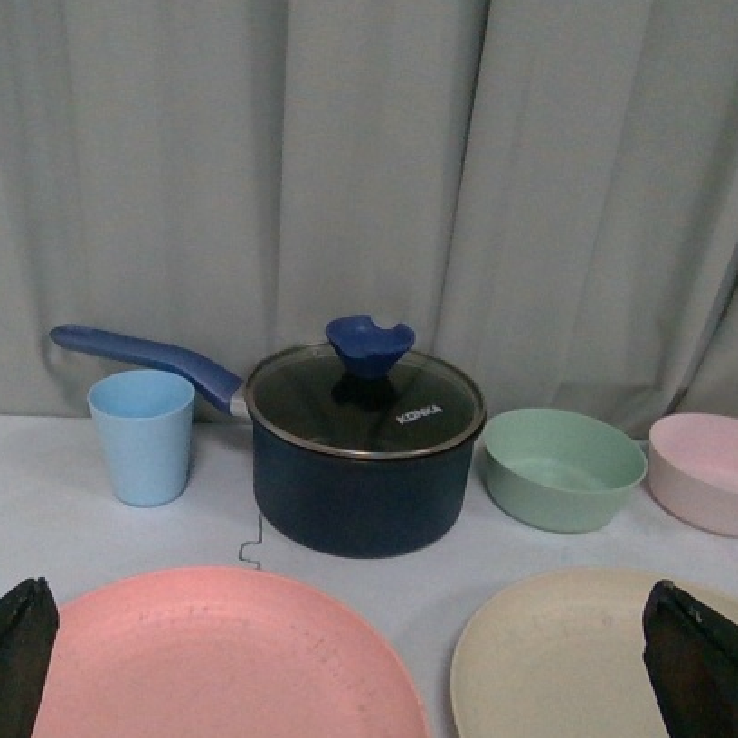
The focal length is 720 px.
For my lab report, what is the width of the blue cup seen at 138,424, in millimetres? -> I'd estimate 65 millimetres.
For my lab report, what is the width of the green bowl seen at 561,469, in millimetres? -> I'd estimate 114 millimetres.
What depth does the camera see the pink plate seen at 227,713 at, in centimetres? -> That's 38.7 centimetres.
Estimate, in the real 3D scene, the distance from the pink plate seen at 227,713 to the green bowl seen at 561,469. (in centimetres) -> Just about 36.1 centimetres.
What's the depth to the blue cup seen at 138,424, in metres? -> Around 0.497 metres.
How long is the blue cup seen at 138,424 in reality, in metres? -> I make the blue cup seen at 138,424 about 0.104 metres.
